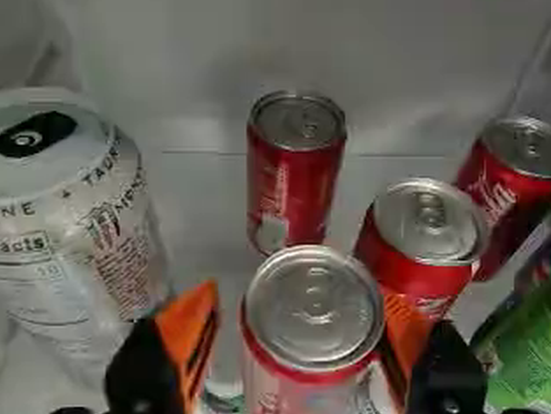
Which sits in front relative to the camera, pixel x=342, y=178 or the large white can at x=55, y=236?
large white can at x=55, y=236
